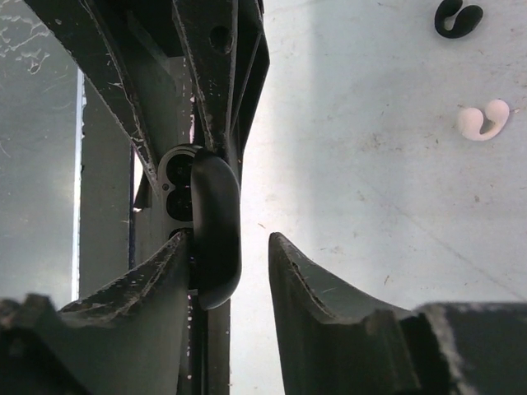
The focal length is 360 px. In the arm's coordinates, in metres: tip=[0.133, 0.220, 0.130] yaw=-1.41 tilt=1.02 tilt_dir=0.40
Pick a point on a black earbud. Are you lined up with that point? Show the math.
Black earbud: at (469, 16)
Where the gripper would land if lowered vertically: (227, 240)
Error right in the picture ~ 0.119 m
Error up in the picture ~ 0.134 m
Picture right, in the arm's axes = (cos(yaw), sin(yaw)) = (cos(-1.41), sin(-1.41)) = (0.160, -0.987)
Picture up, in the arm's axes = (-sin(yaw), cos(yaw)) = (0.987, 0.160)
Move = error right * picture right + error up * picture up = 0.119 * (0.160, -0.987) + 0.134 * (0.987, 0.160) = (0.151, -0.096) m
New position = tip + move = (0.133, 0.220) + (0.151, -0.096) = (0.284, 0.124) m
Distance to move = sqrt(0.151**2 + (-0.096)**2) = 0.179 m
Lined up (within 0.02 m)? 0.179 >= 0.02, so no
